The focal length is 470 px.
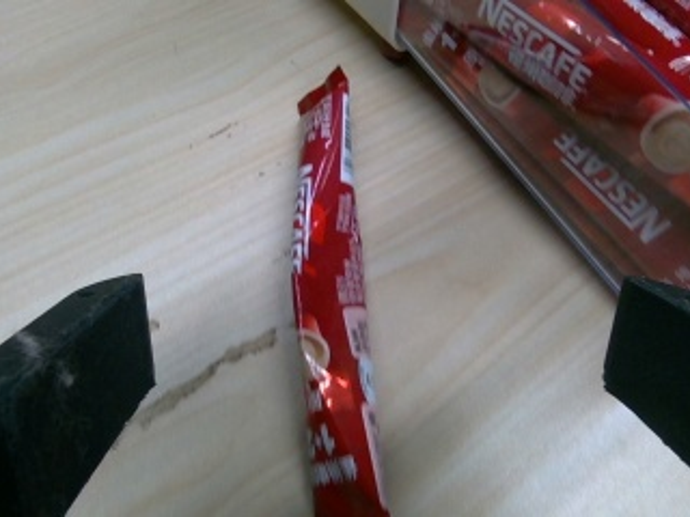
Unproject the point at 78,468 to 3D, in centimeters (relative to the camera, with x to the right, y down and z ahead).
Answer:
(-3.8, 3.0, 6.6)

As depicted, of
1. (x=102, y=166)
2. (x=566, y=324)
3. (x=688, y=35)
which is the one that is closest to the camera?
(x=688, y=35)

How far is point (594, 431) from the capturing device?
13.6cm

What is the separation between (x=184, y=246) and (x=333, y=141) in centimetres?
6.2

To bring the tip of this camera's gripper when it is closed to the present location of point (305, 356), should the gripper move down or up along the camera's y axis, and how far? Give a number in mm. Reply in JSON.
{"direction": "down", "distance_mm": 19}

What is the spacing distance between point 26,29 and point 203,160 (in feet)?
0.36

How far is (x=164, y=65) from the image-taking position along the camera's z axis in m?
0.19

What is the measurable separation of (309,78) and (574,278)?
0.13 m

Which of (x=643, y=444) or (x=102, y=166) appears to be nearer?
(x=643, y=444)

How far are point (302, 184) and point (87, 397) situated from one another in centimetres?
9.9

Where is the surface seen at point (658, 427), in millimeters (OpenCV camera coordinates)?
(53, 29, 80)

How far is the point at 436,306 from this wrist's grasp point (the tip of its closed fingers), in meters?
0.04

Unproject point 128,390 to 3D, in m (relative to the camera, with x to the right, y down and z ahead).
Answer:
(-0.038, 0.023, 0.080)

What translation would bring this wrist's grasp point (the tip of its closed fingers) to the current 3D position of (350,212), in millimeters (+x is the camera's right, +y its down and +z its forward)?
(-6, -23, 41)

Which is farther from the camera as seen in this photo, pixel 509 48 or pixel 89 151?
pixel 89 151

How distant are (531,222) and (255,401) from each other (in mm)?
111

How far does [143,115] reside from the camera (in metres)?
0.18

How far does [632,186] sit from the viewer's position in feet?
0.43

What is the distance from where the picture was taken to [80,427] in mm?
67

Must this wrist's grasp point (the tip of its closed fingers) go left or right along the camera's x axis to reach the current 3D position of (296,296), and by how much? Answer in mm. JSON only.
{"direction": "left", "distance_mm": 22}

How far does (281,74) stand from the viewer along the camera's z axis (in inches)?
7.59

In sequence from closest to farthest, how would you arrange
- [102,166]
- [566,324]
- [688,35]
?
[688,35] < [566,324] < [102,166]

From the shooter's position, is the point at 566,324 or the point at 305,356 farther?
the point at 566,324

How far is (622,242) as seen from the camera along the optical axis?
13.7cm

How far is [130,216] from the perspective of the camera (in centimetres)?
16.2

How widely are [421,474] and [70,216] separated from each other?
0.14m

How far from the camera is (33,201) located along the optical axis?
163 millimetres
